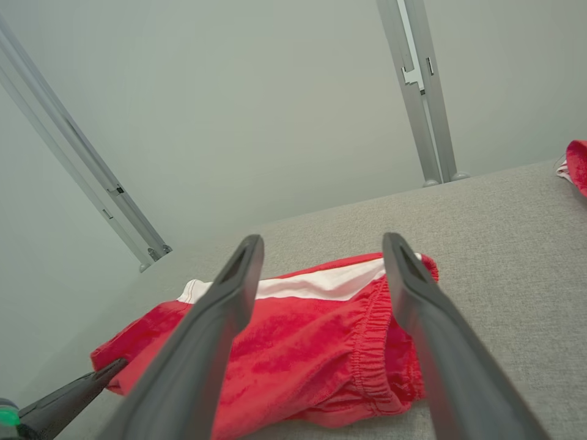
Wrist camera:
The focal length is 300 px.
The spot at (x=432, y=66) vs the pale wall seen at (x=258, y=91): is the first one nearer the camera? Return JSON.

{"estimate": true}

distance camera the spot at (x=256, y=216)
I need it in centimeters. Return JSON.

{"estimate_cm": 95.4}

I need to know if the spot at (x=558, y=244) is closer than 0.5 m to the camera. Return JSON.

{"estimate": true}

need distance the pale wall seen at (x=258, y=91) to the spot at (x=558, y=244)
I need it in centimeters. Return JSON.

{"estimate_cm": 67.2}

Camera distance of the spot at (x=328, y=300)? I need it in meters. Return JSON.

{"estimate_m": 0.274}

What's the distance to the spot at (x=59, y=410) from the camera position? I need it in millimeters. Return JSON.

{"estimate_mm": 249}

